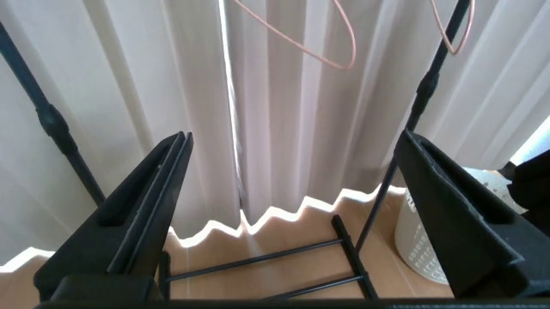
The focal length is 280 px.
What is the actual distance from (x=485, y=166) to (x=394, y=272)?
82.7 centimetres

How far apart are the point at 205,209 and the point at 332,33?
32.94 inches

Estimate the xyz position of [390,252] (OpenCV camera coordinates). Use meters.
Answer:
(0.504, 0.425, 1.199)

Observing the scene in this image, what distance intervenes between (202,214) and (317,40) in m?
0.82

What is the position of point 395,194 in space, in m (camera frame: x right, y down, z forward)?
(0.631, 0.209, 1.441)

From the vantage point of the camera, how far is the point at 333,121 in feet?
3.28

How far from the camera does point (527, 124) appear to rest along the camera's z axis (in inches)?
50.85

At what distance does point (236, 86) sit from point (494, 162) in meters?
1.46

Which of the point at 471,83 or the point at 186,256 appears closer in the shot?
the point at 471,83

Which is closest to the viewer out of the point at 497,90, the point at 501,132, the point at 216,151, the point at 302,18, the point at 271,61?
the point at 302,18

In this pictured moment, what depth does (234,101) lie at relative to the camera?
32.10 inches

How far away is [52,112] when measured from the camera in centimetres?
47.1

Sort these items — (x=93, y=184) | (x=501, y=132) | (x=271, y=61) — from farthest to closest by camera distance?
(x=501, y=132) > (x=271, y=61) > (x=93, y=184)

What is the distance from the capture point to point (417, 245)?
103.2 cm

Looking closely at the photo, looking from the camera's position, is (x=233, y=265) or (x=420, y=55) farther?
(x=233, y=265)

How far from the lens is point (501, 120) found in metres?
1.22

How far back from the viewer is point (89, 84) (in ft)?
2.29

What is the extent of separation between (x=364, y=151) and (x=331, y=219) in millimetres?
370

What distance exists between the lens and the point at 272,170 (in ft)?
3.69

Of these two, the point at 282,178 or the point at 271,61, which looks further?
the point at 282,178

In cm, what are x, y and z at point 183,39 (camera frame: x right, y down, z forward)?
(-21.9, -28.0, 69.1)

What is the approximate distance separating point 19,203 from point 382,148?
4.338ft

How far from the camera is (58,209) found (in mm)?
964
